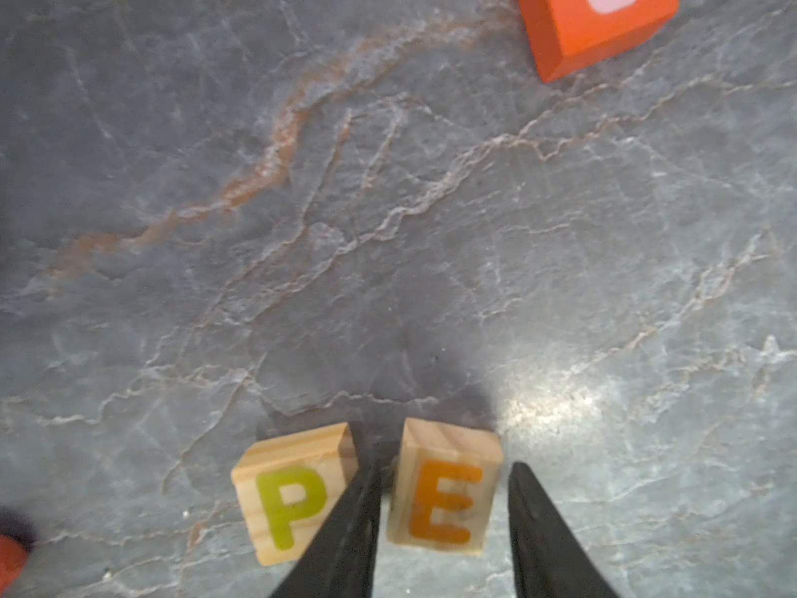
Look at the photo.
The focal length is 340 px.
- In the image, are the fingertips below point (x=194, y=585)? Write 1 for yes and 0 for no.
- 0
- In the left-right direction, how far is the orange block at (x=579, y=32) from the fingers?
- right 3.4 cm
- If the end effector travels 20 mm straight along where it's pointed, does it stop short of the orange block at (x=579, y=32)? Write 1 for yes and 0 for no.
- 1
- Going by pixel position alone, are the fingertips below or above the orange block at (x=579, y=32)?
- below
